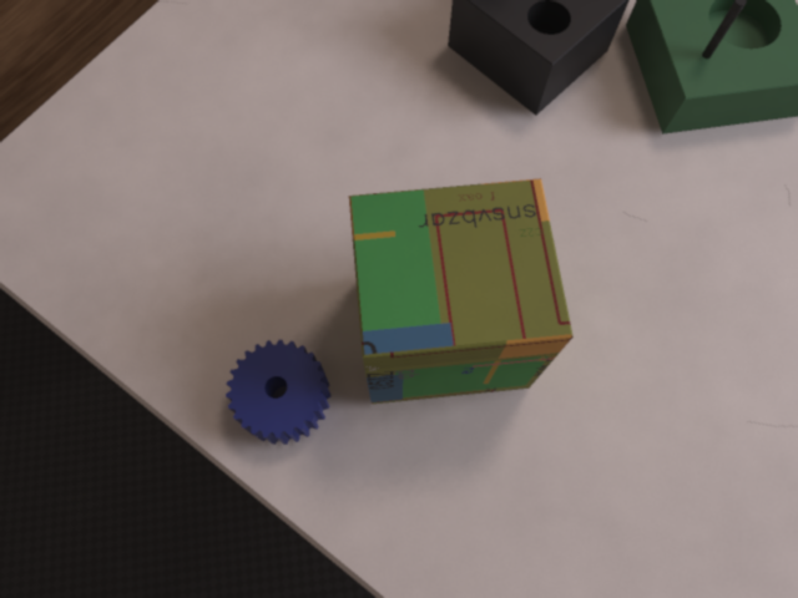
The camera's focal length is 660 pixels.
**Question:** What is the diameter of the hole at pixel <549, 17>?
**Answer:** around 2.0 centimeters

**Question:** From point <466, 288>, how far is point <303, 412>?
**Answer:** around 8.7 centimeters

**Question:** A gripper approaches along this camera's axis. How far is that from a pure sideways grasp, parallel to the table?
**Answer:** around 70 deg

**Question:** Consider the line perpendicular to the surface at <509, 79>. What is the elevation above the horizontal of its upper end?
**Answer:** around 0 deg

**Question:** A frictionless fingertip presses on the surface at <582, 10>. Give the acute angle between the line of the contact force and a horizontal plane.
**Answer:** around 90 deg

